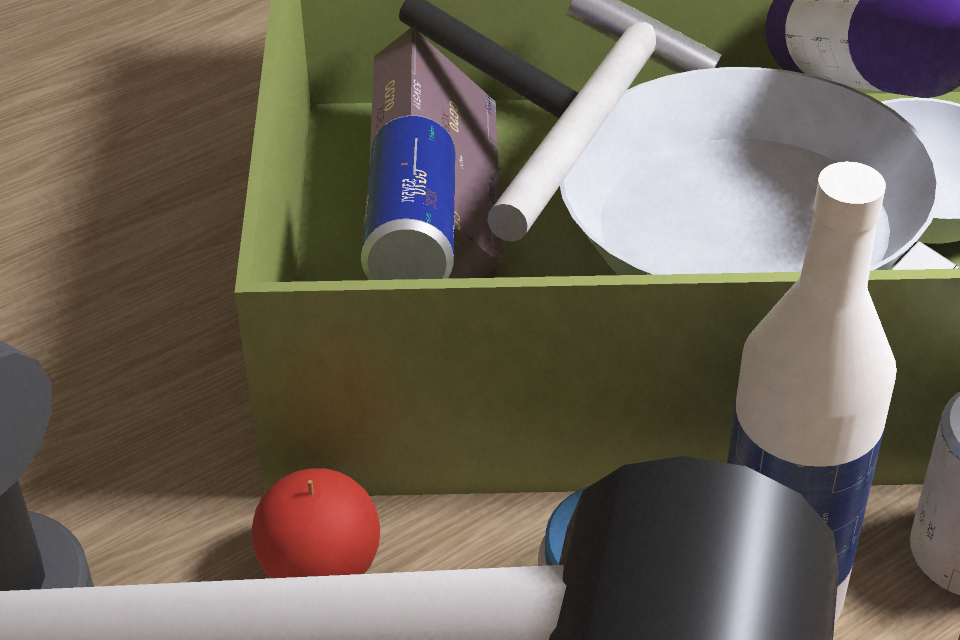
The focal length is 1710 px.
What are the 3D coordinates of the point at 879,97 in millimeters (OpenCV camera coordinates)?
(308, -171, 1314)

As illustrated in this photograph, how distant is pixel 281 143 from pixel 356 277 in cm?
12.0

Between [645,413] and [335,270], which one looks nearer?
[645,413]

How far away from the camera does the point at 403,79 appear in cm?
118.7

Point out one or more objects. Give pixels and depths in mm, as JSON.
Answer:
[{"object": "can", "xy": [410, 202], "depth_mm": 976}, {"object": "hammer", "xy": [593, 104], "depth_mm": 1092}]

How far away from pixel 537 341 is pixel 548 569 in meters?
0.509

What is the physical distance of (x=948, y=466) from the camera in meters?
0.923

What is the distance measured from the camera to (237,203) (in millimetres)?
1233

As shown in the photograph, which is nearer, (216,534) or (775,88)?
(216,534)

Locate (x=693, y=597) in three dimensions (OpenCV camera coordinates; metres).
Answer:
(0.050, 0.065, 0.402)

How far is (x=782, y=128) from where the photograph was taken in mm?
1171

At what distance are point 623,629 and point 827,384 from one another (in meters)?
0.441

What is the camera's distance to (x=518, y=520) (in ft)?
3.342

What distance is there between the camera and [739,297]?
925 mm

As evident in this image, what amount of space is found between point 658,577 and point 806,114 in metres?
0.803

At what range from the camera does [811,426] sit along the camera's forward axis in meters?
0.830

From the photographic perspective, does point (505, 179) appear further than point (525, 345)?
Yes

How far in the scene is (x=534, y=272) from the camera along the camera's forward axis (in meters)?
1.173
